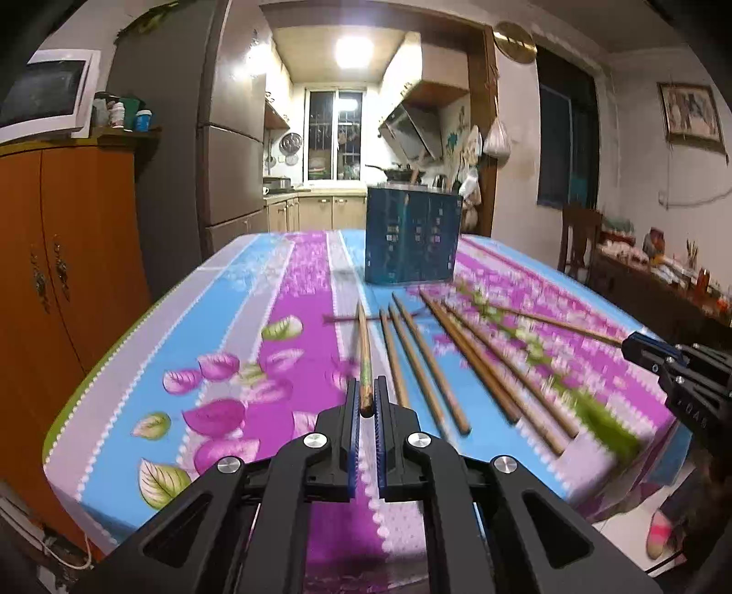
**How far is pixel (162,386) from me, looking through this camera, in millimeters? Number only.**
190

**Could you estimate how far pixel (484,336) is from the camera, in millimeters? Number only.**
277

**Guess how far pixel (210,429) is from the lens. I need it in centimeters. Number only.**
16.0

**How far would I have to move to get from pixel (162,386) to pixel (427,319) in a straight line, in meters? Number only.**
0.283

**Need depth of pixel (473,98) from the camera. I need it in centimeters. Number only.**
139.4

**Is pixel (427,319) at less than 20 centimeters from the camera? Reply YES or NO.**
NO.

